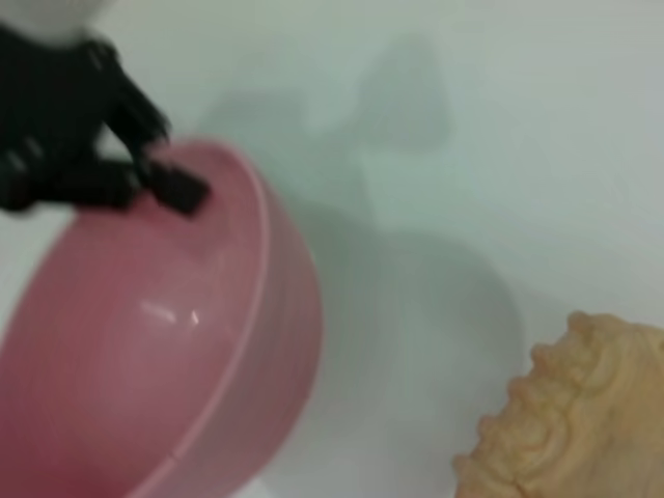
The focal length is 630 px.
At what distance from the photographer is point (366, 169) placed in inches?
14.93

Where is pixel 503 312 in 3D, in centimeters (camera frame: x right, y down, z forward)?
(7.7, 2.9, 29.4)

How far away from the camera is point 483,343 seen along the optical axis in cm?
29.1

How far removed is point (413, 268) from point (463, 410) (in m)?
0.080

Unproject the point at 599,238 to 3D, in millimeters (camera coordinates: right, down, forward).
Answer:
(120, -6, 292)

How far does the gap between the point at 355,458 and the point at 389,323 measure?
0.221 ft

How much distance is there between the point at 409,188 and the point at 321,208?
57mm

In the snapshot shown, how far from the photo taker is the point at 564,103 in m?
0.337

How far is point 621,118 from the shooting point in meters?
0.318

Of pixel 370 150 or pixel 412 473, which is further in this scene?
pixel 370 150

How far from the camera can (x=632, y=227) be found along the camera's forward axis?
0.288m

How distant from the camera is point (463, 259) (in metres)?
0.318

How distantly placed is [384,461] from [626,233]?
15.0 cm

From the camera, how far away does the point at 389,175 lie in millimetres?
369

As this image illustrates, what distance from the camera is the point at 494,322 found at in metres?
0.294

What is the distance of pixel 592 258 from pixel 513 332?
1.95 inches

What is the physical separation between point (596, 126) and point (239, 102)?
263 mm

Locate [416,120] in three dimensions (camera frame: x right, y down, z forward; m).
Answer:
(0.047, -0.078, 0.381)

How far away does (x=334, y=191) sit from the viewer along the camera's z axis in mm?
383
